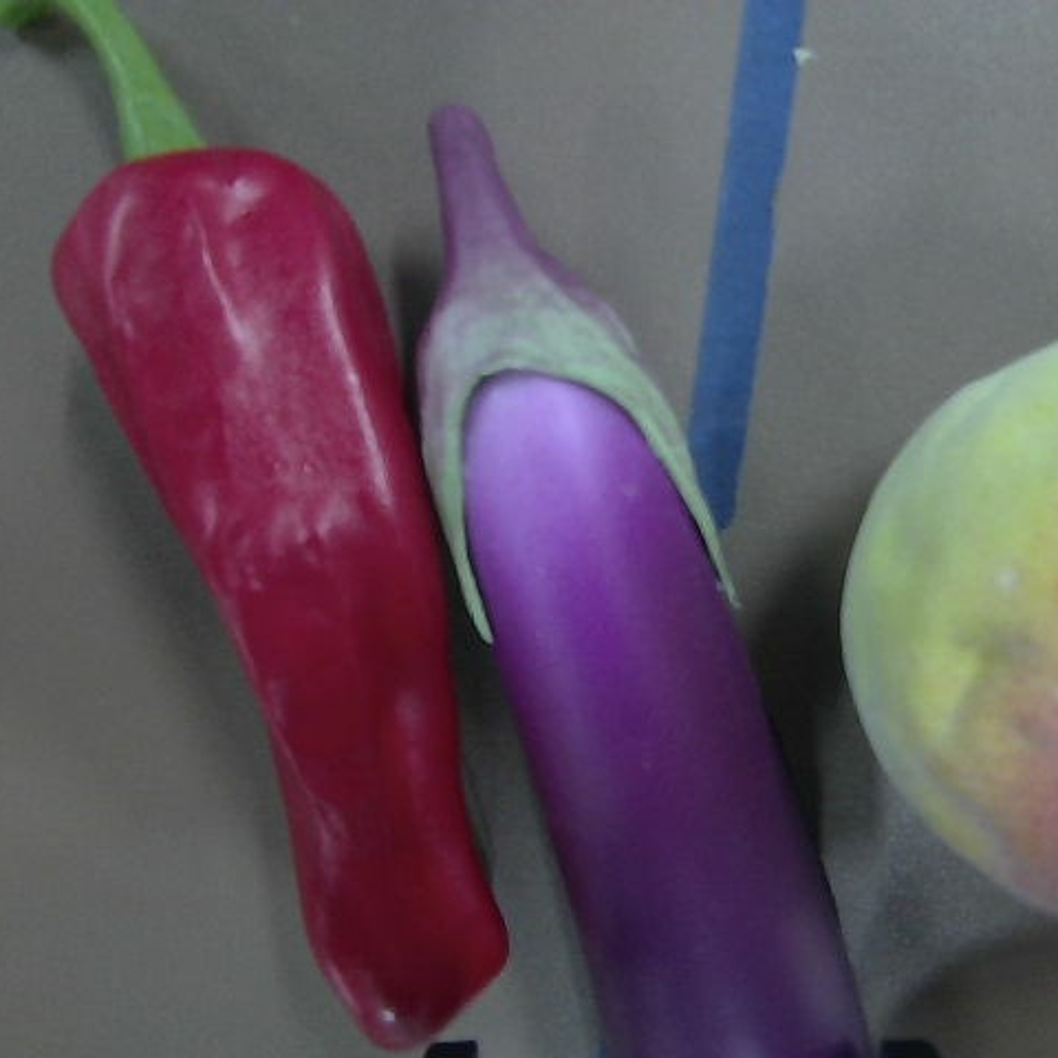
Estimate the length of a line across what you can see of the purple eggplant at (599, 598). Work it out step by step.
Physical span ~ 3.6 cm
Edge pixels: (484, 635), (722, 561)
Span in the image = sqrt((722 - 484)**2 + (635 - 561)**2) = 249 px
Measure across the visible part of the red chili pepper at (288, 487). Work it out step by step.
Physical span ~ 3.4 cm
Edge pixels: (180, 530), (414, 439)
Span in the image = sqrt((414 - 180)**2 + (530 - 439)**2) = 251 px
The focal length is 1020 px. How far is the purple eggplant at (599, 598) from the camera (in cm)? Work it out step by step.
Depth = focal length * physical span / span in the image = 1020 * 3.6 / 249 = 14.7 cm
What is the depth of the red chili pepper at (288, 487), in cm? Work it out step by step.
Depth = focal length * physical span / span in the image = 1020 * 3.4 / 251 = 13.8 cm
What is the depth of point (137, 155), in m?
0.152
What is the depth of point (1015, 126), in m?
0.164
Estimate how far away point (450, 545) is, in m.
0.145
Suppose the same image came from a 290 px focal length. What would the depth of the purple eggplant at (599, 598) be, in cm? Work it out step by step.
Depth = focal length * physical span / span in the image = 290 * 3.6 / 249 = 4.2 cm
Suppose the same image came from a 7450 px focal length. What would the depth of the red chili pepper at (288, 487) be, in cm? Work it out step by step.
Depth = focal length * physical span / span in the image = 7450 * 3.4 / 251 = 100.9 cm
